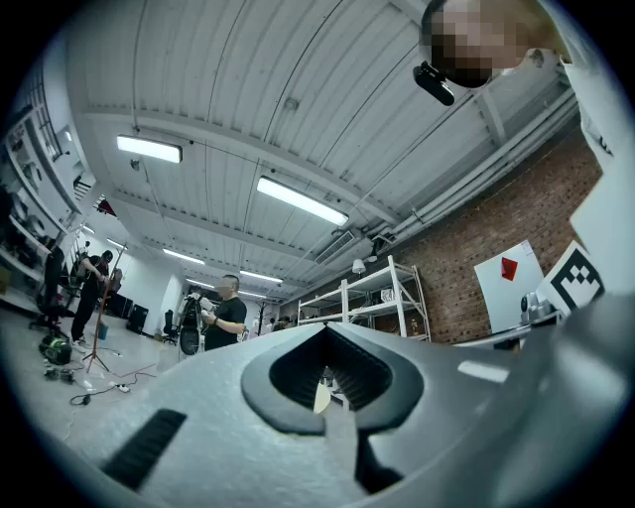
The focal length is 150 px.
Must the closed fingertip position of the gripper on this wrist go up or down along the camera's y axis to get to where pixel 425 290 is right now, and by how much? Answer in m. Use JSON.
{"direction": "down", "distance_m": 0.485}

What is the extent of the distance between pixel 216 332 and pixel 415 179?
120.51 inches

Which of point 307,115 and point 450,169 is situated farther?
point 450,169

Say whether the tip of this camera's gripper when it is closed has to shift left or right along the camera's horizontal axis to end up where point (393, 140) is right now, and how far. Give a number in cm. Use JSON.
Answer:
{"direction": "right", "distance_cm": 83.3}

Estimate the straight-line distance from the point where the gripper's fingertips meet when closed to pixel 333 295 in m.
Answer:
2.870

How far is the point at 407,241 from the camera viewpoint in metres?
2.371

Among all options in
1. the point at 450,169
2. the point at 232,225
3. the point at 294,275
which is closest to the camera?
the point at 450,169

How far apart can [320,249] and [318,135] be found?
7.901 feet

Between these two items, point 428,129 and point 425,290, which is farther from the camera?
point 425,290

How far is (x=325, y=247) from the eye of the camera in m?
3.388

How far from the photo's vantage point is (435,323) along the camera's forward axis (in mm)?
1599

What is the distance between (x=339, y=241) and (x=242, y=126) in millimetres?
2264

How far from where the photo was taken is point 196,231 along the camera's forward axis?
2.937m

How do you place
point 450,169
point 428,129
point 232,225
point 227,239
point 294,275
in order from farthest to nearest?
point 294,275 → point 227,239 → point 232,225 → point 450,169 → point 428,129

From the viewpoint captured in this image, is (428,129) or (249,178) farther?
(249,178)

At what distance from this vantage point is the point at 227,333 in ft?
3.993

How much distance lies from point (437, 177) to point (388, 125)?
1.105 m

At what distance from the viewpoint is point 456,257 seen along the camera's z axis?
1.581 metres

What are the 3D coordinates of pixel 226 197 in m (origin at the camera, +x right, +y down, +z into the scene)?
(-1.567, -0.920, 2.175)

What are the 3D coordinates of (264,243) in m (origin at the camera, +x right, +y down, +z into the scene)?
(-1.217, -0.205, 3.108)

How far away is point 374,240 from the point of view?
8.189ft

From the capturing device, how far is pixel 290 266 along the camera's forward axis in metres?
4.326

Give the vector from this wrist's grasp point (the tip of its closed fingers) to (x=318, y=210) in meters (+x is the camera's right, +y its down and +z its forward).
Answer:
(-0.033, -0.599, 1.780)

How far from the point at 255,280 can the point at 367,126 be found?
5294mm

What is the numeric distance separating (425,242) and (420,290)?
29.81 inches

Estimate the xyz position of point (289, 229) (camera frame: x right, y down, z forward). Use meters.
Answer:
(-0.624, -0.461, 2.892)

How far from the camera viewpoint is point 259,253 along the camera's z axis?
12.234ft
